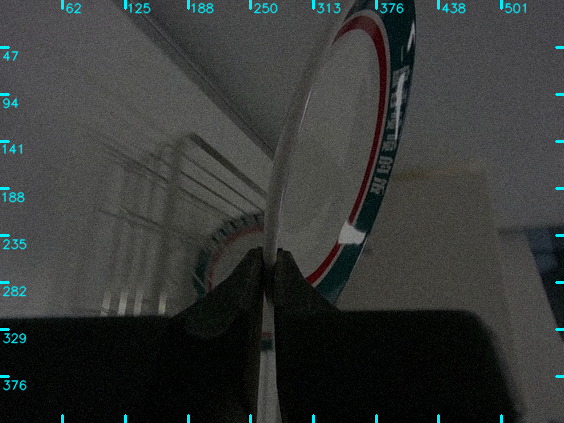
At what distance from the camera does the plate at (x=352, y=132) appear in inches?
8.5
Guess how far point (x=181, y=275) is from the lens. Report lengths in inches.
19.6
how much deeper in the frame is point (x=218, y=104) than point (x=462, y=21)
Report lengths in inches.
4.3
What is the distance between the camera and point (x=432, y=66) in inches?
25.7
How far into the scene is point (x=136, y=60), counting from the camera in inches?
18.0
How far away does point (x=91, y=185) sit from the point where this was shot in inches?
14.7
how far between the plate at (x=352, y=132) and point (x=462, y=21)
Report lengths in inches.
19.3
